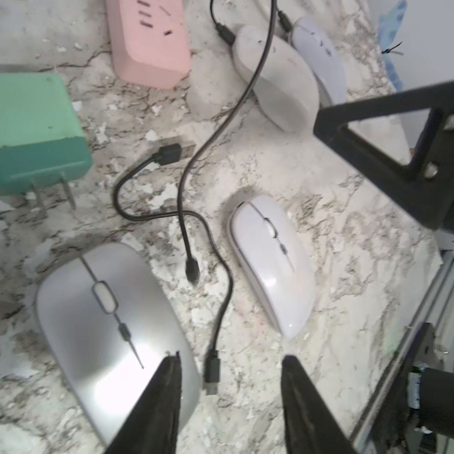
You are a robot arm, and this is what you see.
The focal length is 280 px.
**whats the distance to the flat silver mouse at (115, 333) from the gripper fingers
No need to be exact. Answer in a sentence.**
The gap from the gripper tips to the flat silver mouse at (115, 333) is around 7 centimeters.

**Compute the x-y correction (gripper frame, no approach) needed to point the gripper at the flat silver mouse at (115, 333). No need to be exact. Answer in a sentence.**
In the gripper's frame, pointing the fingers straight at the flat silver mouse at (115, 333) calls for a shift of 5 centimeters left and 3 centimeters down.

